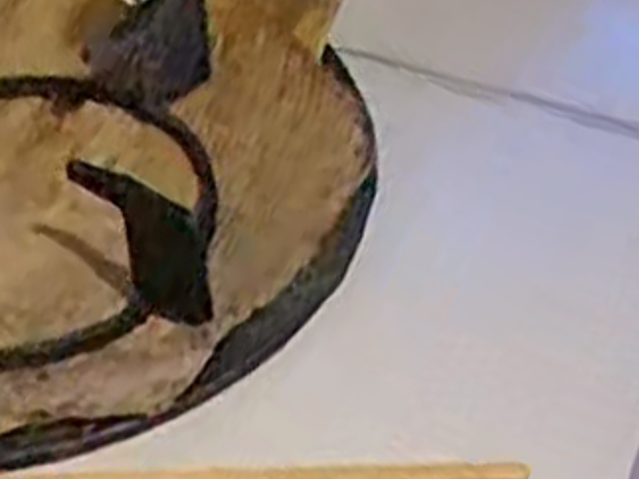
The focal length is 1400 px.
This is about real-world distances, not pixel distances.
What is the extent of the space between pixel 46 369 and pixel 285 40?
194mm

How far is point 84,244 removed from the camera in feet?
2.01

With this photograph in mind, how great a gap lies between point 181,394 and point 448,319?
371 mm

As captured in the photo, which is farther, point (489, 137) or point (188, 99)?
point (489, 137)

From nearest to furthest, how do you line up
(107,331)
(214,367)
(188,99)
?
1. (214,367)
2. (107,331)
3. (188,99)

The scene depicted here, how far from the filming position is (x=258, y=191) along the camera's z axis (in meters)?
0.59

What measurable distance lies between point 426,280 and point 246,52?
22.5 cm

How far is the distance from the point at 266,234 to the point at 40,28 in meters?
0.18

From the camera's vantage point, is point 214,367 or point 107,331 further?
point 107,331

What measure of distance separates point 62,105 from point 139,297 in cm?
13.4

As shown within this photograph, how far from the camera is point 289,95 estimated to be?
619 mm

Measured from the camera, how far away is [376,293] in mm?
827

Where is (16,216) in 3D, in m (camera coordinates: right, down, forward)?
(-0.136, -0.010, 0.627)

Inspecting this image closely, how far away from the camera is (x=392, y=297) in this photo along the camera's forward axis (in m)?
0.83

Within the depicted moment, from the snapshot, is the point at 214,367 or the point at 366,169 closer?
the point at 214,367

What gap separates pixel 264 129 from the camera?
61.3 centimetres

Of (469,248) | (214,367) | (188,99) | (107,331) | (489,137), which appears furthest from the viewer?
(469,248)

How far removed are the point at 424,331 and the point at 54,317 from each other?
32.0 centimetres

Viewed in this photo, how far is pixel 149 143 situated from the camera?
643 mm

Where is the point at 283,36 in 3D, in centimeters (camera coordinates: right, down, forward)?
(-1.6, -9.3, 64.0)

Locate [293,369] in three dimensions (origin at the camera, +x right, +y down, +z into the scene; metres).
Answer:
(-0.016, 0.080, 0.872)

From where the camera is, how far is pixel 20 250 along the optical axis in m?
0.60

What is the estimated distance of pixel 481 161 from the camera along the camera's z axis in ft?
2.40
